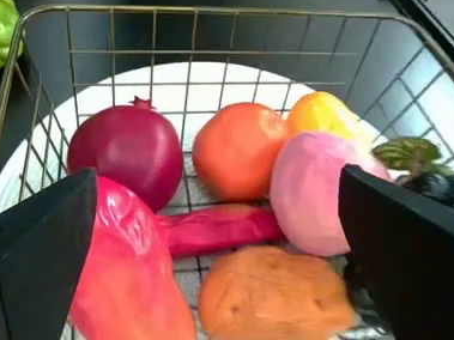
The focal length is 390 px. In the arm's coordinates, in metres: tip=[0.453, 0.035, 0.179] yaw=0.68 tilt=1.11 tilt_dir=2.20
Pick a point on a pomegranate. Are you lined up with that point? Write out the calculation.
Pomegranate: pixel (125, 151)
Where the gripper would land if lowered straight down: (182, 330)
Offset right in the image ≈ -0.041 m
Offset up in the image ≈ 0.095 m
Image right, in the arm's axes = (cos(yaw), sin(yaw)) = (cos(0.68), sin(0.68)) = (0.778, 0.629)
Image up, in the arm's axes = (-sin(yaw), cos(yaw)) = (-0.629, 0.778)
Move = offset right · image right + offset up · image up = -0.041 · (0.778, 0.629) + 0.095 · (-0.629, 0.778) = (-0.092, 0.048) m
Target = tip + move = (0.453, 0.035) + (-0.092, 0.048) = (0.361, 0.083) m
Distance to move = √((-0.092)² + 0.048²) = 0.104 m
Lined up (within 0.02 m)? 0.104 ≥ 0.02, so no
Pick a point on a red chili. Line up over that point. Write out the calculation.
Red chili: pixel (216, 229)
Where the gripper would land if lowered straight down: (182, 330)
Offset right in the image ≈ 0.023 m
Offset up in the image ≈ 0.066 m
Image right, in the arm's axes = (cos(yaw), sin(yaw)) = (cos(0.68), sin(0.68)) = (0.778, 0.629)
Image up, in the arm's axes = (-sin(yaw), cos(yaw)) = (-0.629, 0.778)
Move = offset right · image right + offset up · image up = 0.023 · (0.778, 0.629) + 0.066 · (-0.629, 0.778) = (-0.024, 0.066) m
Target = tip + move = (0.453, 0.035) + (-0.024, 0.066) = (0.429, 0.101) m
Distance to move = √((-0.024)² + 0.066²) = 0.070 m
Lined up before moving (within 0.02 m)? 0.070 ≥ 0.02, so no
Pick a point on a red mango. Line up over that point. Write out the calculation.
Red mango: pixel (129, 266)
Where the gripper would land if lowered straight down: (182, 330)
Offset right in the image ≈ -0.030 m
Offset up in the image ≈ 0.020 m
Image right, in the arm's axes = (cos(yaw), sin(yaw)) = (cos(0.68), sin(0.68)) = (0.778, 0.629)
Image up, in the arm's axes = (-sin(yaw), cos(yaw)) = (-0.629, 0.778)
Move = offset right · image right + offset up · image up = -0.030 · (0.778, 0.629) + 0.020 · (-0.629, 0.778) = (-0.036, -0.003) m
Target = tip + move = (0.453, 0.035) + (-0.036, -0.003) = (0.417, 0.032) m
Distance to move = √((-0.036)² + (-0.003)²) = 0.036 m
Lined up before moving (within 0.02 m)? 0.036 ≥ 0.02, so no
